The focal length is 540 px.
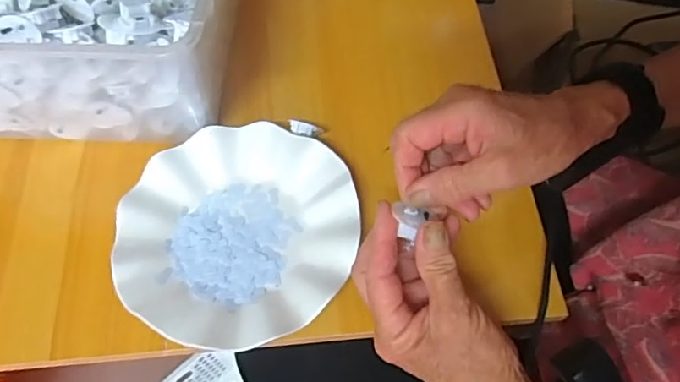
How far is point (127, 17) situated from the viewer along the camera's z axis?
1.218 ft

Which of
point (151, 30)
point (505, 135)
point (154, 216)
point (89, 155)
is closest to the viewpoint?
point (505, 135)

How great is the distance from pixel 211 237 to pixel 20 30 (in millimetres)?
194

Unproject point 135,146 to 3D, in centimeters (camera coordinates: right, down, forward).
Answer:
(-18.3, -4.0, 48.2)

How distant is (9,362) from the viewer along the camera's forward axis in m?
0.392

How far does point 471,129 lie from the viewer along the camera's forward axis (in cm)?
31.4

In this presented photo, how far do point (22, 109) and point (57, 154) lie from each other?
66 mm

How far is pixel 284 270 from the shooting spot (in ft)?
1.351

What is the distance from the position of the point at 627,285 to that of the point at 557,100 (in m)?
0.156

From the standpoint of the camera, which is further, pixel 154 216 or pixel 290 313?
pixel 154 216

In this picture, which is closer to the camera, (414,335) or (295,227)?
(414,335)

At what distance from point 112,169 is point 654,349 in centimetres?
44.3

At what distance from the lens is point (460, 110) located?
31.3 cm

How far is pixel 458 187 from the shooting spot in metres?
0.324

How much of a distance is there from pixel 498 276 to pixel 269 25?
363mm

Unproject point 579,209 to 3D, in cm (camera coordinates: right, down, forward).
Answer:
(22.2, 1.7, 49.8)

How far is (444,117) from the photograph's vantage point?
0.318 metres

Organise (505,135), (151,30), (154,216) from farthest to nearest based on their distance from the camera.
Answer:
(154,216), (151,30), (505,135)

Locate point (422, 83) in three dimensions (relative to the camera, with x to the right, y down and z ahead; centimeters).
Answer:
(9.5, -12.5, 62.2)

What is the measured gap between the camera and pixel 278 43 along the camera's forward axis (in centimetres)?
59.3

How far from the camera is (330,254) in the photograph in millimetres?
405

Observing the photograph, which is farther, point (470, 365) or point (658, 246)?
point (658, 246)

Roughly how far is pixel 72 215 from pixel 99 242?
37mm
